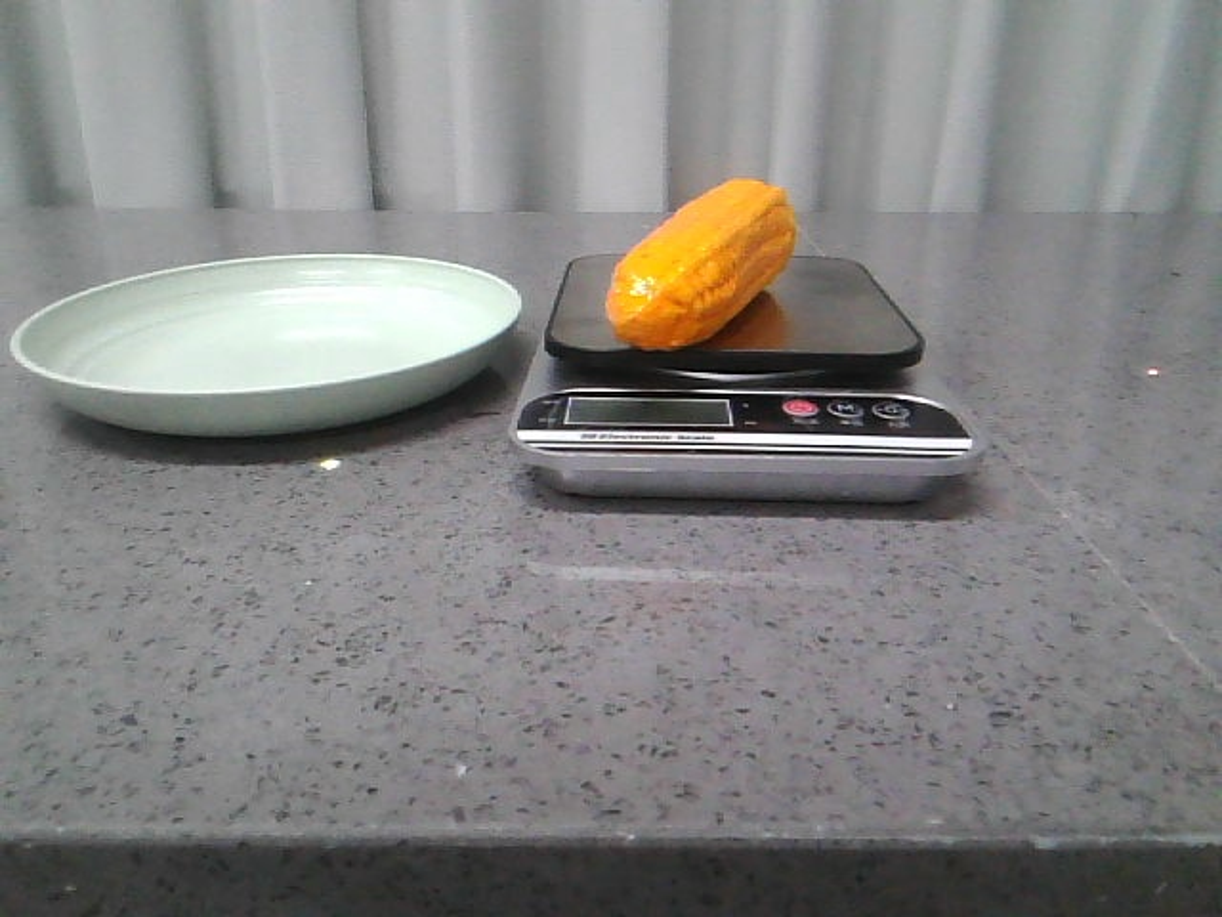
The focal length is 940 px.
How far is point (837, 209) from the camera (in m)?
0.814
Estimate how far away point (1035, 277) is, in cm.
84.4
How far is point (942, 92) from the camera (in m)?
0.768
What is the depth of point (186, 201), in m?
0.777
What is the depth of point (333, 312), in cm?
47.5
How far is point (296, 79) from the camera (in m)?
0.723
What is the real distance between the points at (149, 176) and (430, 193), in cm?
22.3
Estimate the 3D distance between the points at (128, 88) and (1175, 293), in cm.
90.0
